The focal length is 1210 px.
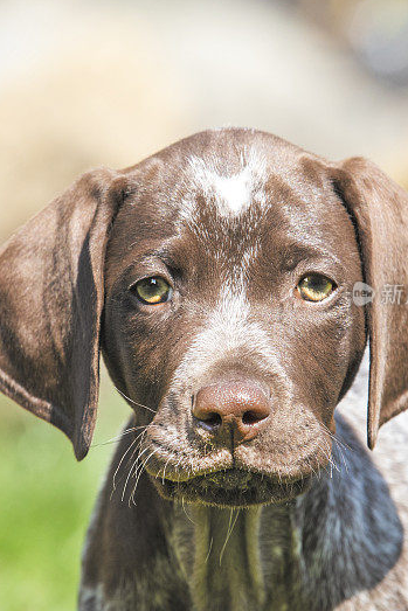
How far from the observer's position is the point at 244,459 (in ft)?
9.15

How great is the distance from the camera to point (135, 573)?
3.38 metres

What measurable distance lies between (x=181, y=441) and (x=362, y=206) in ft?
2.71

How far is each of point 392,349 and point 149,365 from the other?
2.13 ft

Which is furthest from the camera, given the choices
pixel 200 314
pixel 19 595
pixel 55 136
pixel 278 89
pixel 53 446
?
pixel 278 89

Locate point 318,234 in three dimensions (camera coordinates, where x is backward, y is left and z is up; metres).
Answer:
(-3.10, -0.29, 0.18)

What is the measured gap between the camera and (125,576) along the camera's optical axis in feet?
11.1

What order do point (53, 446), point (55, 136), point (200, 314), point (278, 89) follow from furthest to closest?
point (278, 89) → point (55, 136) → point (53, 446) → point (200, 314)

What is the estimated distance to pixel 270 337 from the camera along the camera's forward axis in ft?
9.62

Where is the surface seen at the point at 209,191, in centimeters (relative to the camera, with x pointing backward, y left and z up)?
(-311, -2, 29)

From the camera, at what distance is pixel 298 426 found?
2.85 metres

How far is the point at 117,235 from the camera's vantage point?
3.25m

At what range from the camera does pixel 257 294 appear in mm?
3008

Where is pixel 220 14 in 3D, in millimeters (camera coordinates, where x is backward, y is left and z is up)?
(-11058, -150, 2670)

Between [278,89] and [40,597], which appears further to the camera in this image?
[278,89]

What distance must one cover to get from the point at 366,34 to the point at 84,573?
11.1m

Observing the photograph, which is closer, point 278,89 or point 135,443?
point 135,443

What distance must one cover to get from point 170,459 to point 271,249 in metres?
0.59

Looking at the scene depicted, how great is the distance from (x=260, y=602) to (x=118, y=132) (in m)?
5.15

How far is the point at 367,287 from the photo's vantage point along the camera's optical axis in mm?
3184

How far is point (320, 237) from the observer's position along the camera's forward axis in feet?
10.2

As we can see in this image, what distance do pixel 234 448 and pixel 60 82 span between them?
602cm

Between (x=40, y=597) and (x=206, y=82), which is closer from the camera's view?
(x=40, y=597)
